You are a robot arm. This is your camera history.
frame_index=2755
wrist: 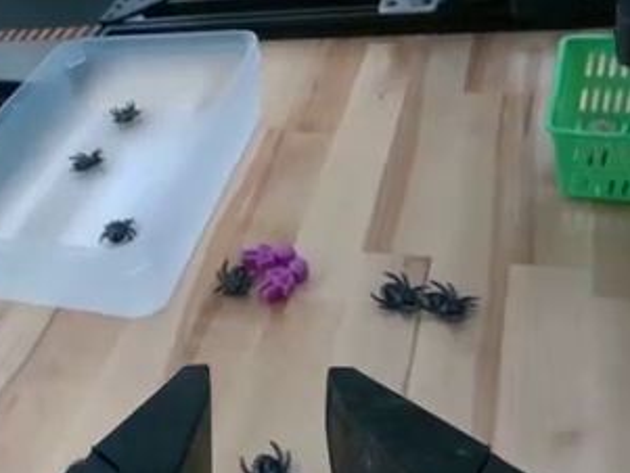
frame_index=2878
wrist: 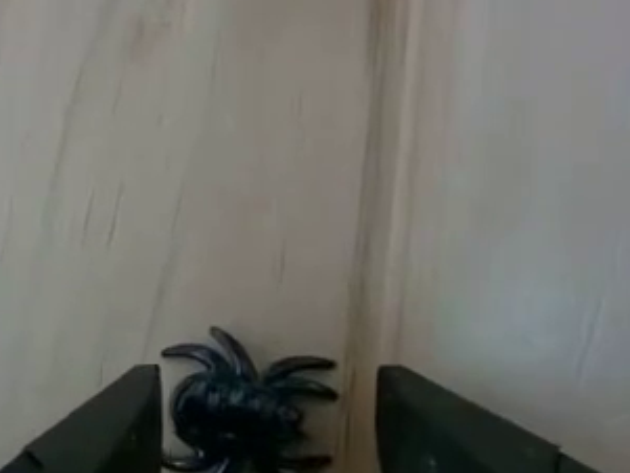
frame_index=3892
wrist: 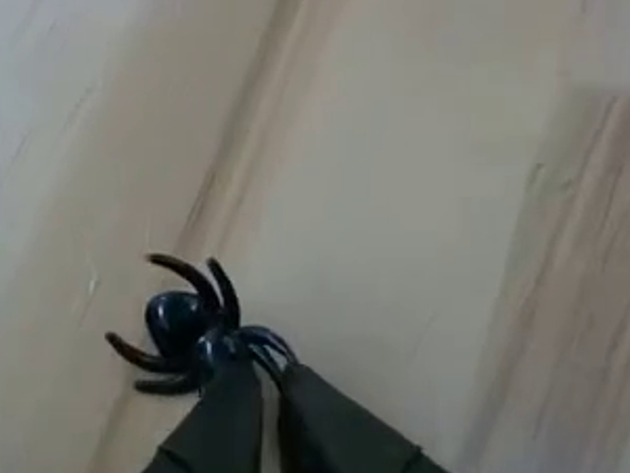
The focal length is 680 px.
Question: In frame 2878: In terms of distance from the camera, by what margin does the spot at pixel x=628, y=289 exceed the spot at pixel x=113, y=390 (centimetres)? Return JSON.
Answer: {"estimate_cm": 2.4}

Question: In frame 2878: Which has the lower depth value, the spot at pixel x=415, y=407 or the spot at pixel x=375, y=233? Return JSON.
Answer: {"estimate": "spot at pixel x=415, y=407"}

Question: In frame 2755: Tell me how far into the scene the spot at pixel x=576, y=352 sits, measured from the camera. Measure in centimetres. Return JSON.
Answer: {"estimate_cm": 36.5}

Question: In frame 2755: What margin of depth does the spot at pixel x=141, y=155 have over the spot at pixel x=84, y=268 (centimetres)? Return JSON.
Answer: {"estimate_cm": 15.4}

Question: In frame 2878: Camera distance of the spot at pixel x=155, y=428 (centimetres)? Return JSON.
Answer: {"estimate_cm": 9.2}

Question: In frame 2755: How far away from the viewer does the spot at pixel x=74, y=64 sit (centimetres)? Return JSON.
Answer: {"estimate_cm": 58.2}

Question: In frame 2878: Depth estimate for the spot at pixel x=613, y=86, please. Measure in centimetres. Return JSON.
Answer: {"estimate_cm": 12.1}

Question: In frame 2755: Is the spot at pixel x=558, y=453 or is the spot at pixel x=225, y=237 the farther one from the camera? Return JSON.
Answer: {"estimate": "spot at pixel x=225, y=237"}

